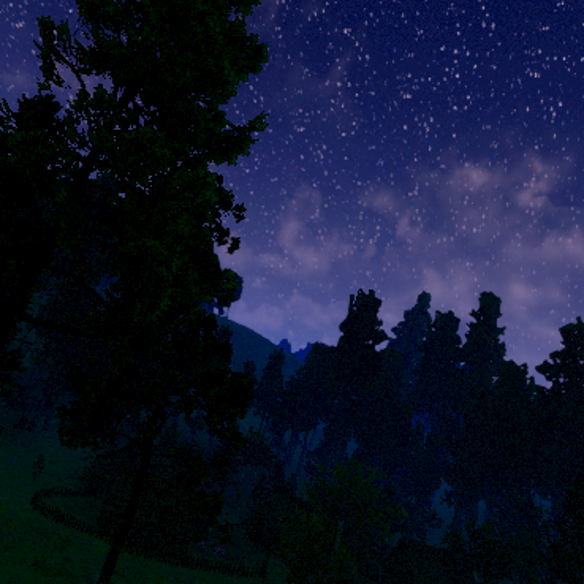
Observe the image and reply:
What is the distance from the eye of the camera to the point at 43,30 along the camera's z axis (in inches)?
674

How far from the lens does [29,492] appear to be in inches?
2725

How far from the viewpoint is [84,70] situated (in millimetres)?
20274

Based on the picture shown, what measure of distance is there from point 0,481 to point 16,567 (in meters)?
27.9

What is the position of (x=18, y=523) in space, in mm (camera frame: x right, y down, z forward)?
(-29730, 24452, 53799)

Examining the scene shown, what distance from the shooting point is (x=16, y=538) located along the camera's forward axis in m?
51.1

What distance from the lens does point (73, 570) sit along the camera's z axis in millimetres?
49595

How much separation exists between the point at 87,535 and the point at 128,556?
510 cm

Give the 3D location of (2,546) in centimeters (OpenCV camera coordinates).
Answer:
(-2867, 2463, 4911)

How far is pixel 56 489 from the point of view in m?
74.6

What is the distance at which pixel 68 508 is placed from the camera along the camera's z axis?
71677 mm

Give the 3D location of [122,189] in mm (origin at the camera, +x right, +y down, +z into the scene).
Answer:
(-8047, -4953, 22554)

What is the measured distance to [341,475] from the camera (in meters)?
70.1

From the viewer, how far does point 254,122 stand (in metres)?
19.6
